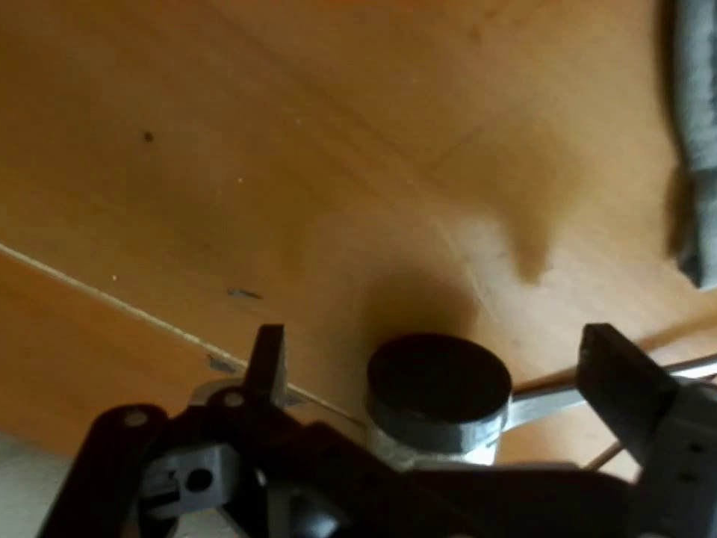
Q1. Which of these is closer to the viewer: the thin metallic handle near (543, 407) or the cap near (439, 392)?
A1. the cap

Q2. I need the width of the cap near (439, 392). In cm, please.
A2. 4.2 centimetres

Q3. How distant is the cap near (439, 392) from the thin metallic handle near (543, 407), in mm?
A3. 57 millimetres

